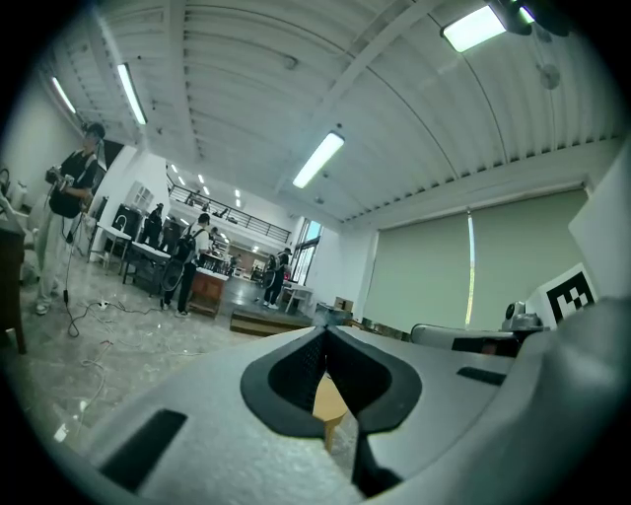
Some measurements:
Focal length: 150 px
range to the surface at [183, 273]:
5.6 ft
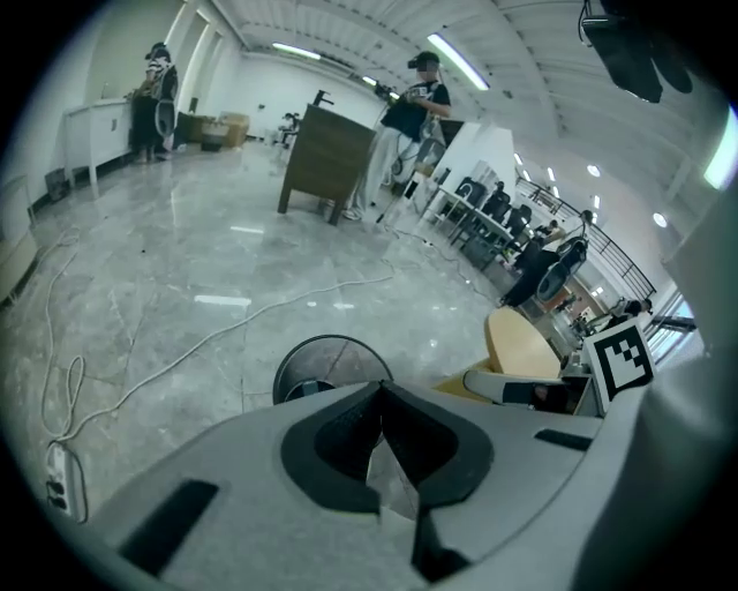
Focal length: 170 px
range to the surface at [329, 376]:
1.6 ft
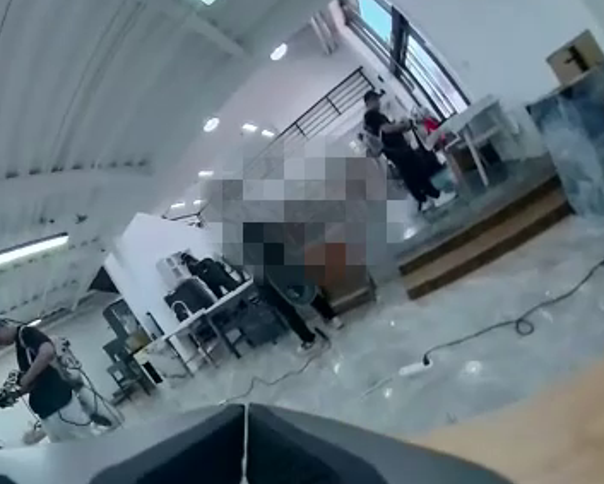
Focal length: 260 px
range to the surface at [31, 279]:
8.9 ft
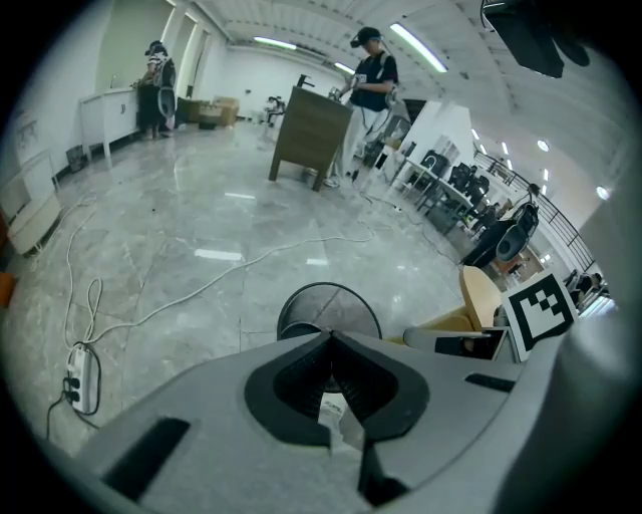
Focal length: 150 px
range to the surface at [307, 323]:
1.7 ft
